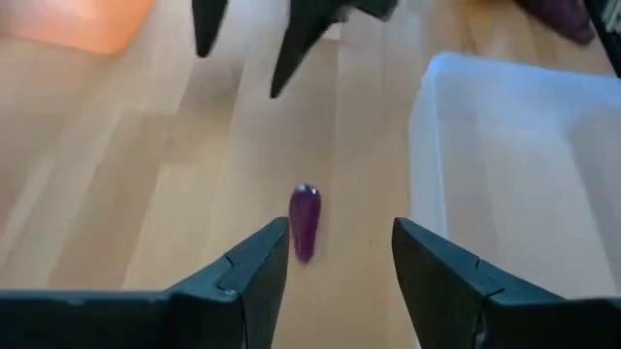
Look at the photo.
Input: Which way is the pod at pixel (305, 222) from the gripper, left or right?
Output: Pretty sure it's left.
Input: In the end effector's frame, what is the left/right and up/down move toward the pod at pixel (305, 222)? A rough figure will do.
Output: Move the gripper 1 inch to the left and 2 inches down.
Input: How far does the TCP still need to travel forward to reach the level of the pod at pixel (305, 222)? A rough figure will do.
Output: That'd be 4 inches.
